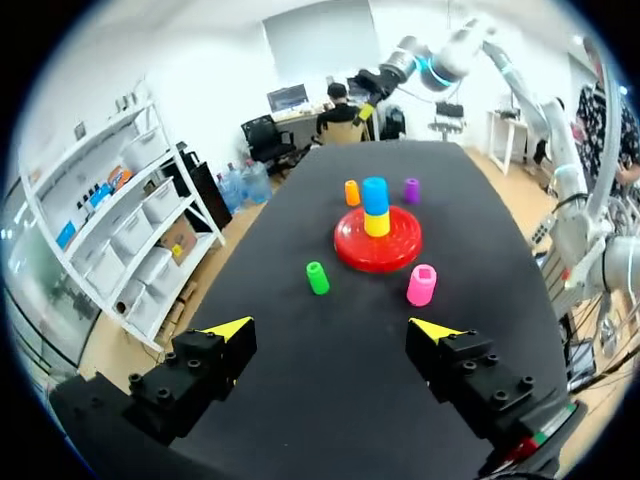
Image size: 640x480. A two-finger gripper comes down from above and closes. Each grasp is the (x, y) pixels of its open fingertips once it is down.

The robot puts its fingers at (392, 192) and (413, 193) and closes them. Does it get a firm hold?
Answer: No

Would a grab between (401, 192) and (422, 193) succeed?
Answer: Yes

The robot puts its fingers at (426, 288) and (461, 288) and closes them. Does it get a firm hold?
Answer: No

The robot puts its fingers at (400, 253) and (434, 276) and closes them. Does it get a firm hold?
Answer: No

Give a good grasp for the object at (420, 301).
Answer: [[402, 283], [439, 291]]

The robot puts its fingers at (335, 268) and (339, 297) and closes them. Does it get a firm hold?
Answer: No

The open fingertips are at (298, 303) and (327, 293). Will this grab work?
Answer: No

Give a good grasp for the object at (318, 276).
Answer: [[304, 285], [332, 275]]

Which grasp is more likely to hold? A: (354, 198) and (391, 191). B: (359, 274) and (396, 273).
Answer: A

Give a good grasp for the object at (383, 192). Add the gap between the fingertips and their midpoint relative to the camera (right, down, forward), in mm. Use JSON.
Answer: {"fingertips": [[356, 199], [393, 197]], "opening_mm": 62, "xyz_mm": [77, -78, 348]}

